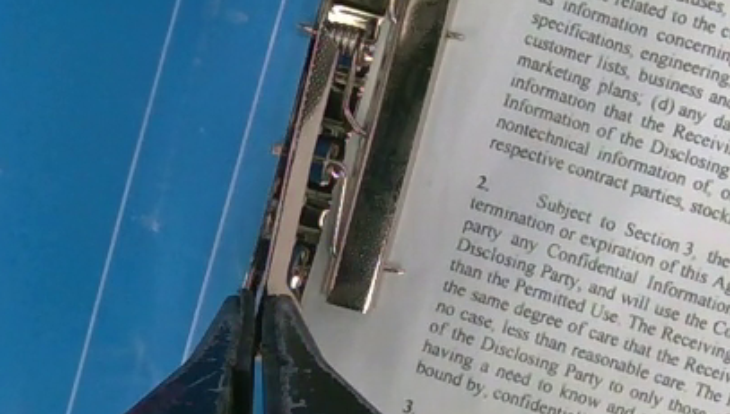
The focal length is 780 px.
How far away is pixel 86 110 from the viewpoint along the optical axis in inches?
5.96

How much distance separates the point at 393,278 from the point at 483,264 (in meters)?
0.018

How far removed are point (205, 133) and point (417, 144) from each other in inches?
1.66

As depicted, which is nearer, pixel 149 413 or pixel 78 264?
pixel 149 413

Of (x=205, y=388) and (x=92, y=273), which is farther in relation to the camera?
(x=92, y=273)

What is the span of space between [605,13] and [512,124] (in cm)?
2.9

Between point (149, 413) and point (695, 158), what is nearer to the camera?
point (149, 413)

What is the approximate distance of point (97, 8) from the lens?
0.152 m

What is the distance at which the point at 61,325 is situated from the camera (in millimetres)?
151

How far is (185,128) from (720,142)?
10.6 cm

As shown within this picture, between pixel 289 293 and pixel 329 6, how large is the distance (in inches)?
2.23

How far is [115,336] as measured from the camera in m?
0.152

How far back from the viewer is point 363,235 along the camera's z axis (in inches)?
6.07

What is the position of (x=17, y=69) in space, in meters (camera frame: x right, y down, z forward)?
(-0.070, -0.028, 0.150)

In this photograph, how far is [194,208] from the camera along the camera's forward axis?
153 millimetres

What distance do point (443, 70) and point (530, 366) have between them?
62 millimetres

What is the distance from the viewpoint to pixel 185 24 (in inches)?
6.06

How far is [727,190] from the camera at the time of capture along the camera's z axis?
0.162 meters

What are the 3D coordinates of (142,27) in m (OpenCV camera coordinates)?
(-0.045, -0.036, 0.153)

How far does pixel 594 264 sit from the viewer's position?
161mm

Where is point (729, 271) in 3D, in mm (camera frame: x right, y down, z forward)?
(72, 13, 162)
